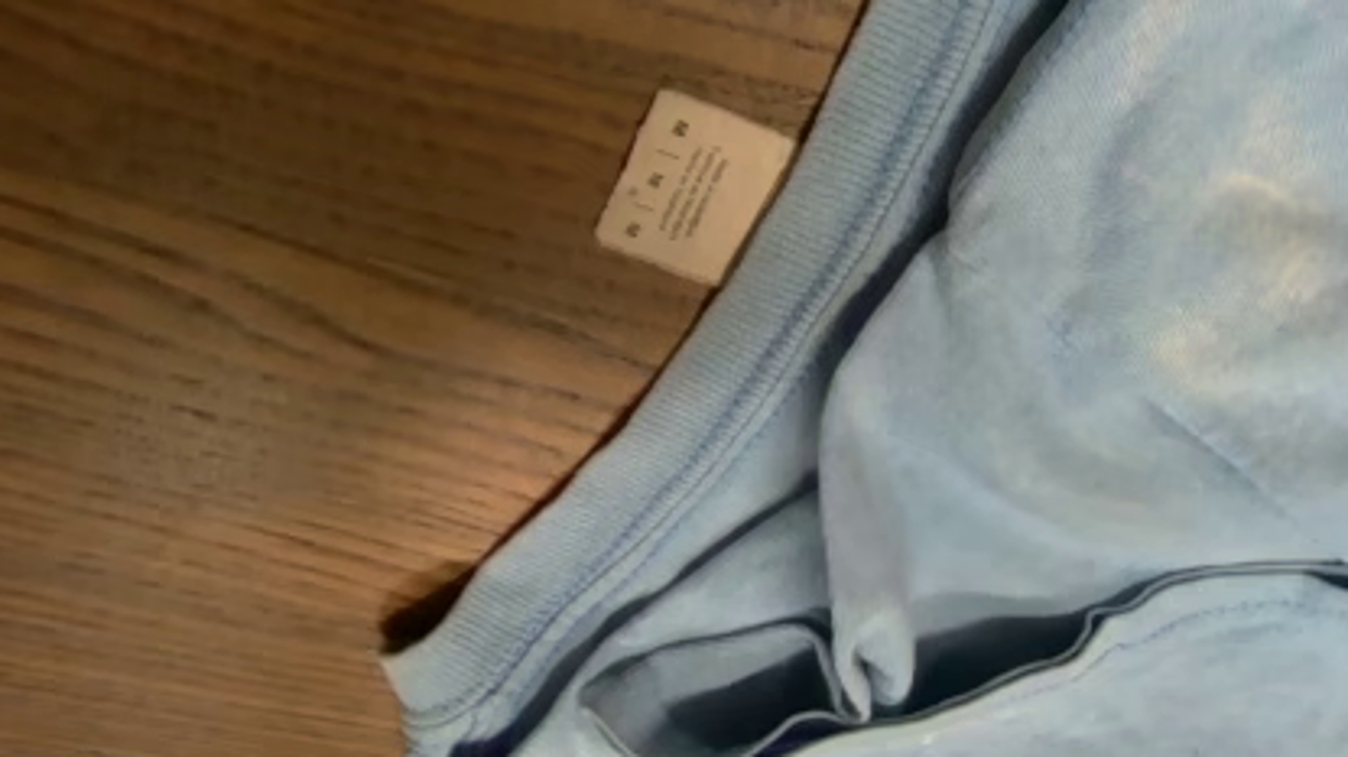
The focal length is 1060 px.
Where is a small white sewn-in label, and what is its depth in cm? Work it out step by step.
Location: (703, 170)
Endpoints: (662, 264), (728, 112)
Size in the image = √((728 − 662)² + (264 − 112)²) = 166 px
Actual size ≈ 2.6 cm
Depth = focal length × actual size ÷ size in the image = 1060 × 2.6 ÷ 166 = 16.6 cm
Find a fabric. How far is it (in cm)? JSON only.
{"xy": [1151, 482], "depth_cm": 19.5}
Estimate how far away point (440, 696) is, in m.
0.203
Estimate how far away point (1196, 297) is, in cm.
17.7
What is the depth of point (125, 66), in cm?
14.4
